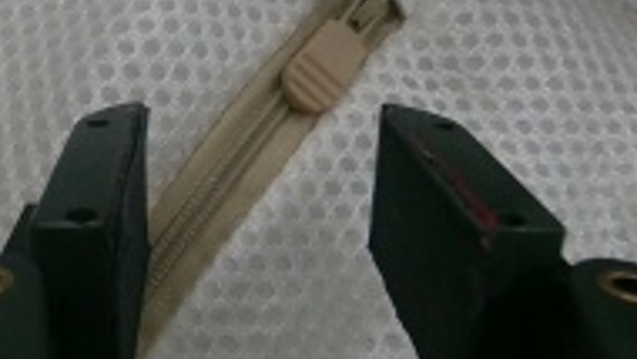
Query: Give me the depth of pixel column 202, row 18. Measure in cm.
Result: 14.1 cm
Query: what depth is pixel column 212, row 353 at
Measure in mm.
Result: 136 mm
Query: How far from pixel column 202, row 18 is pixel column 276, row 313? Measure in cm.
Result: 5.9 cm
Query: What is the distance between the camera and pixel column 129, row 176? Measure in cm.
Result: 8.1 cm
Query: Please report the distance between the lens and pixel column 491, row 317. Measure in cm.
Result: 8.3 cm
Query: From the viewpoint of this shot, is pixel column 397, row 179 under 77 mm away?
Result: No
